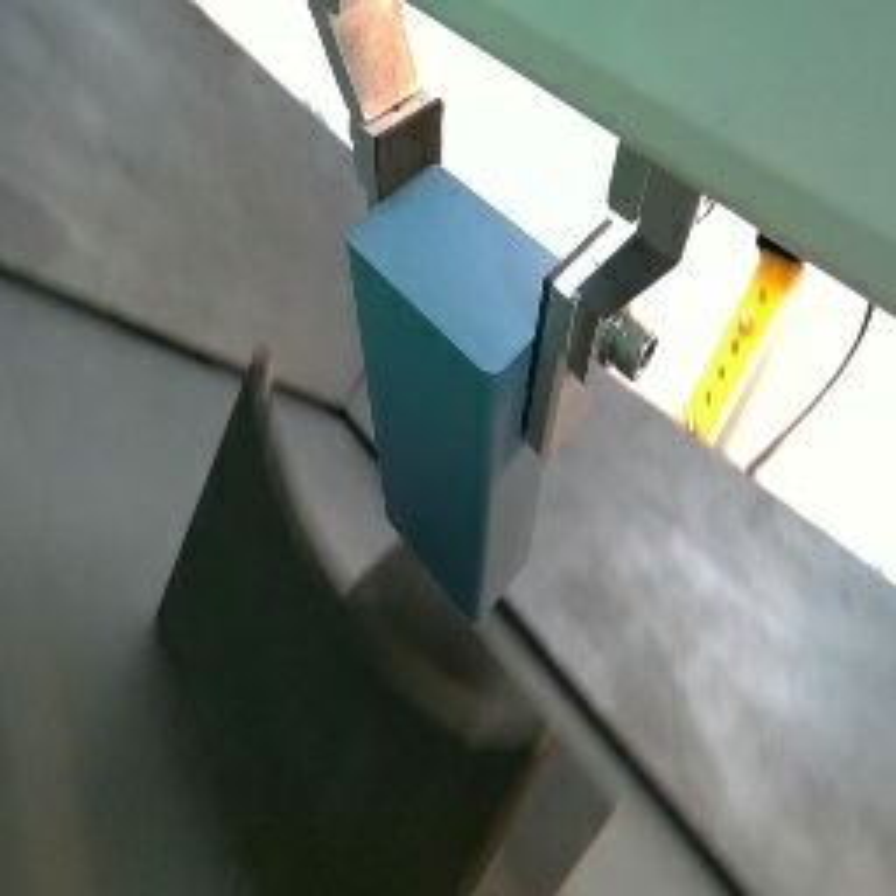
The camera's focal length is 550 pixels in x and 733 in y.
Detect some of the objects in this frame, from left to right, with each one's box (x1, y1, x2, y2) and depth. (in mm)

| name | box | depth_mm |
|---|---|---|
| dark gray curved block | [158, 371, 550, 896] | 122 |
| yellow perforated metal bar | [679, 248, 802, 444] | 476 |

